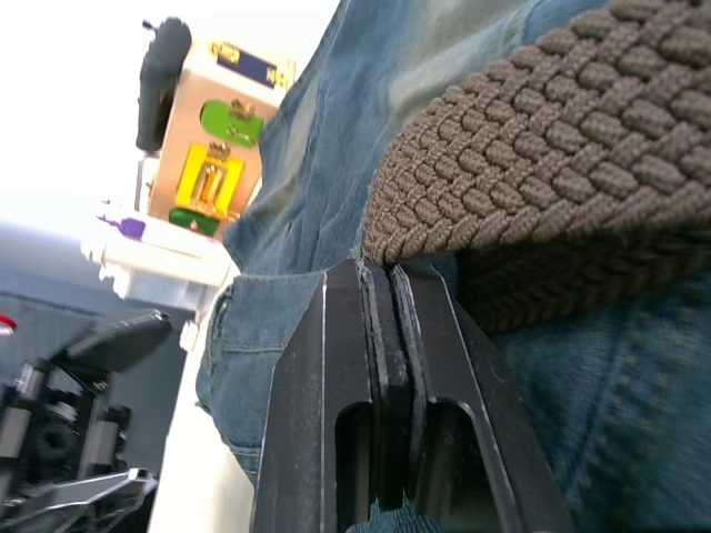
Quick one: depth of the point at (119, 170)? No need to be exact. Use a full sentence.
Along the camera's viewing axis, the point at (119, 170) is 77 centimeters out.
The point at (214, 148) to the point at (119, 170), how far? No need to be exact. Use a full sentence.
As the crow flies, the point at (214, 148) to the point at (119, 170) is 29 centimeters.
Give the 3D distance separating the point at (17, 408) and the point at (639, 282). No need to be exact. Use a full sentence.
A string stretched from the point at (17, 408) to the point at (639, 282) would measure 23 centimeters.
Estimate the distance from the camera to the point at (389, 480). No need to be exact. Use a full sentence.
The point at (389, 480) is at a depth of 6 centimeters.
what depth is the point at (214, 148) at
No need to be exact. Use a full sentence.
The z-distance from the camera to the point at (214, 148) is 58 centimeters.
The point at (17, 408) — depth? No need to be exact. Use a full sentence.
From the lens, the point at (17, 408) is about 19 centimeters away.
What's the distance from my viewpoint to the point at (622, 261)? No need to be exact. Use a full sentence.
The point at (622, 261) lies at roughly 7 centimeters from the camera.
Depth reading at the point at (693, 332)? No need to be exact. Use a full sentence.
The camera's distance to the point at (693, 332) comes out to 7 centimeters.
